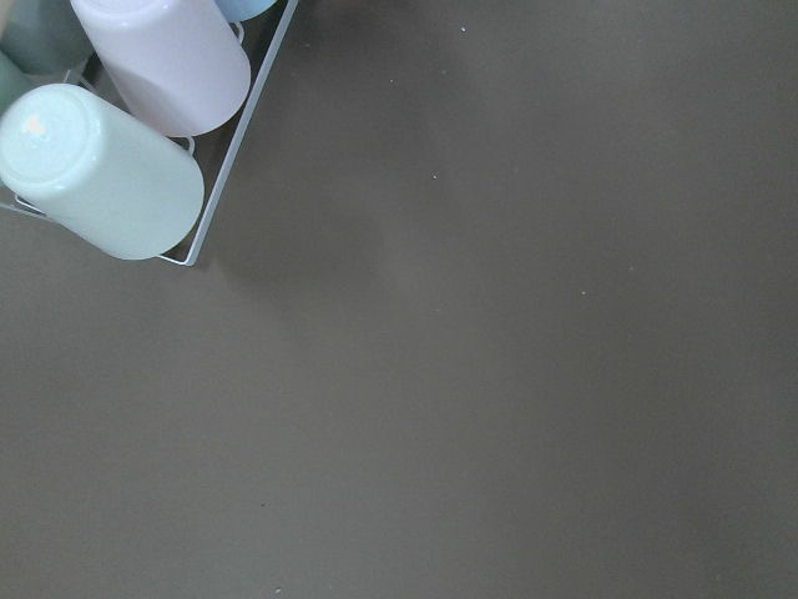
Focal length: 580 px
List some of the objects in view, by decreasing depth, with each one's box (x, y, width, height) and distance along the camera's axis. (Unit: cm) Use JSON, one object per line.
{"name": "white wire rack", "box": [0, 0, 299, 266], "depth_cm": 41.2}
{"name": "pale green cup", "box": [0, 84, 203, 176], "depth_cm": 26.8}

